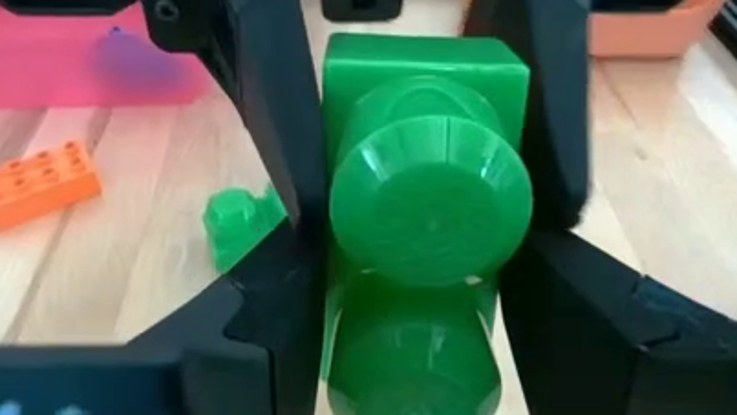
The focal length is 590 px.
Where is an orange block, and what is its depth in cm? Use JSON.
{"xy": [44, 181], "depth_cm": 33.7}
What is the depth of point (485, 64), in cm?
8.9
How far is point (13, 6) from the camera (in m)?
0.141
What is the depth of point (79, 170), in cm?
34.4
